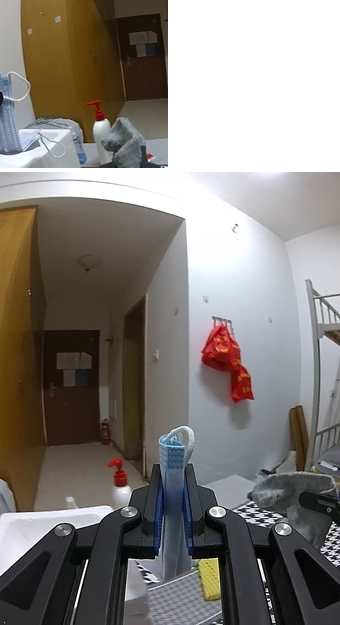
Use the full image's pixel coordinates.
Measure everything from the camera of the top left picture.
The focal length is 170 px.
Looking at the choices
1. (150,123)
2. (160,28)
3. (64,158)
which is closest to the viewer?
(64,158)

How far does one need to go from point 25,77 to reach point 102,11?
5.790ft

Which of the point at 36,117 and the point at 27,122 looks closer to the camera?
the point at 27,122

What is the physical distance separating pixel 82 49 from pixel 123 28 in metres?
2.346

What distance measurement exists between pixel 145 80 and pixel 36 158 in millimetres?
3782

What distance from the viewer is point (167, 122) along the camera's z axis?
88.66 inches

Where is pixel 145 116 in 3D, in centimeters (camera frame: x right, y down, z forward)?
(107.5, 57.2, 269.5)

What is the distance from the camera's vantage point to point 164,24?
3333 millimetres

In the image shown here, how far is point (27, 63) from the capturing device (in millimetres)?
1746

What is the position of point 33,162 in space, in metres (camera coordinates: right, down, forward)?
(-0.093, 0.126, 0.249)

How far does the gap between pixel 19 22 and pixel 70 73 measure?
89.1 centimetres

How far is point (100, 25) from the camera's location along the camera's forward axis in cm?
251.2

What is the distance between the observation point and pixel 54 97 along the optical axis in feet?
5.513

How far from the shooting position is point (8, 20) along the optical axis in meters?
1.533

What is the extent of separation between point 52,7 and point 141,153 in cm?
171.0

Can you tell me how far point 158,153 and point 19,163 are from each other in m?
0.401

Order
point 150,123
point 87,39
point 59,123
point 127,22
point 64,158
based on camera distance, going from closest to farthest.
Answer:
point 64,158 < point 59,123 < point 87,39 < point 150,123 < point 127,22

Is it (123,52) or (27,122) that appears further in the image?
(123,52)

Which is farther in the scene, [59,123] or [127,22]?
[127,22]

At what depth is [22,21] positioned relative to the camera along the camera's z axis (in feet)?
5.587

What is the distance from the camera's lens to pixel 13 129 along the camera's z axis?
0.614 feet

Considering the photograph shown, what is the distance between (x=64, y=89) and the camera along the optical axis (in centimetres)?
161.6

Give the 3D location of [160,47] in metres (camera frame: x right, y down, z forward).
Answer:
(1.712, -0.897, 3.455)
